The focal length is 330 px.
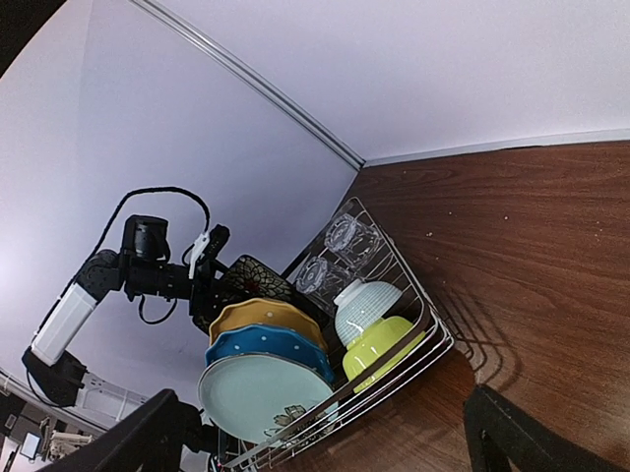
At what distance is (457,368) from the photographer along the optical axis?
35.5cm

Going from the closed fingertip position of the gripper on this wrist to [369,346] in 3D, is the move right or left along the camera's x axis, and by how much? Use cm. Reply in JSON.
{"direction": "right", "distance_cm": 5.3}

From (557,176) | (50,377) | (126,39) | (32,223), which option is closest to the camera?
(557,176)

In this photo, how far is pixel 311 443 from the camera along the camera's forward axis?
43.3 cm

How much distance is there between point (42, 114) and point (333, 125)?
744mm

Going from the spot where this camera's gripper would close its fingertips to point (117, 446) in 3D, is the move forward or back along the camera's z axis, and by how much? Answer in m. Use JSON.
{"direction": "back", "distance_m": 0.036}

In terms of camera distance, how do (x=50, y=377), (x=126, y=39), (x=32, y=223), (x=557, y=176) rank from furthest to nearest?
1. (x=126, y=39)
2. (x=32, y=223)
3. (x=50, y=377)
4. (x=557, y=176)

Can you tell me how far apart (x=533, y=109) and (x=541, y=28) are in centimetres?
14.5

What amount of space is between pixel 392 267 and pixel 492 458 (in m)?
0.457

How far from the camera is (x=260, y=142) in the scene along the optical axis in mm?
819

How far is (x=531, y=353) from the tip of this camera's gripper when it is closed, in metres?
0.307

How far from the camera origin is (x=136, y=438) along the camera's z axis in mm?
63

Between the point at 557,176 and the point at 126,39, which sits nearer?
the point at 557,176

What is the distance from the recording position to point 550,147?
1.323 ft

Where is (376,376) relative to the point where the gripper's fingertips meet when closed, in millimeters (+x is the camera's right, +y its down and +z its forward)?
(58, 95, 235)

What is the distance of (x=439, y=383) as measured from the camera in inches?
14.22

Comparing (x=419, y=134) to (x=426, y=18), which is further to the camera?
(x=419, y=134)

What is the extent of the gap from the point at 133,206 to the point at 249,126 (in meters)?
0.348

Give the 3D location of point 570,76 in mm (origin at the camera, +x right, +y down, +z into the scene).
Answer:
(324, -204, 313)

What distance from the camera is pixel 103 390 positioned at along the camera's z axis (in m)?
0.497

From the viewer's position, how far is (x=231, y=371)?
1.323 ft

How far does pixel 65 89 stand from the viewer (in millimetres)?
590

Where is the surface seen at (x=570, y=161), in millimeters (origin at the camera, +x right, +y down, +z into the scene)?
(345, -99, 363)

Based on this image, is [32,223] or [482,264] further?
[32,223]

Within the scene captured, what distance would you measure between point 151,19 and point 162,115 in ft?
0.919

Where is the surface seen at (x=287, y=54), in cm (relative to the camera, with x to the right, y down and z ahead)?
(-6.8, -38.3, 64.2)

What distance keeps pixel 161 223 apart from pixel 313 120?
524 millimetres
